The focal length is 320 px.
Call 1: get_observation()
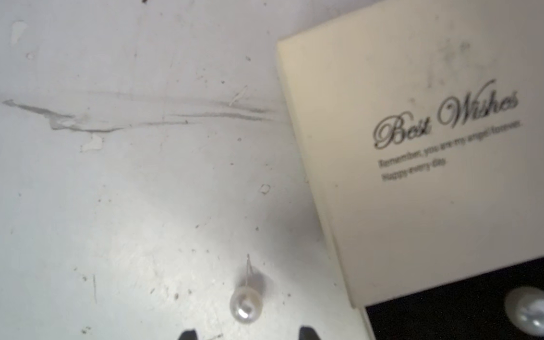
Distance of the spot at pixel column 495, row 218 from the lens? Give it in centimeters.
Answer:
9.9 cm
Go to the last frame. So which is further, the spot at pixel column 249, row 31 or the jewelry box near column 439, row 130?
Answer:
the spot at pixel column 249, row 31
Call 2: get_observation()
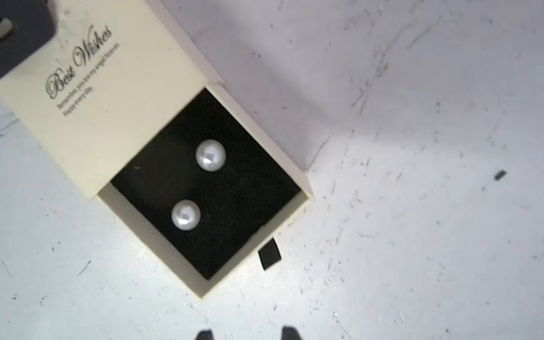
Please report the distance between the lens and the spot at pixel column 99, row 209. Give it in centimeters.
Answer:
18.7 cm
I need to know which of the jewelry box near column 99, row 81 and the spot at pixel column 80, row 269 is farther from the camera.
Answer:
the spot at pixel column 80, row 269
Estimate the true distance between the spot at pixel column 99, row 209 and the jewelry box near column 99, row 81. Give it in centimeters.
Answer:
8.3 cm
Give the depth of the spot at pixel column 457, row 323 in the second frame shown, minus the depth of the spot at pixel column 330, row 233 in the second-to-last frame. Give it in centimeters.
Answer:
9.2 cm
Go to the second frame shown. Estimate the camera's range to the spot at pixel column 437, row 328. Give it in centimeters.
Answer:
19.3 cm
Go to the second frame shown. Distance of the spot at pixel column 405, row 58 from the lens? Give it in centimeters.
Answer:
16.4 cm
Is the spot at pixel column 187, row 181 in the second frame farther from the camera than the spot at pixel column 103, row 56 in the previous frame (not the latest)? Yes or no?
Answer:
yes
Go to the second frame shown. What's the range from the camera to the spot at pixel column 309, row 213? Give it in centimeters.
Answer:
18.2 cm
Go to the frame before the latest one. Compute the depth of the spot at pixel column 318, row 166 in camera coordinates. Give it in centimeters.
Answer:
9.8 cm
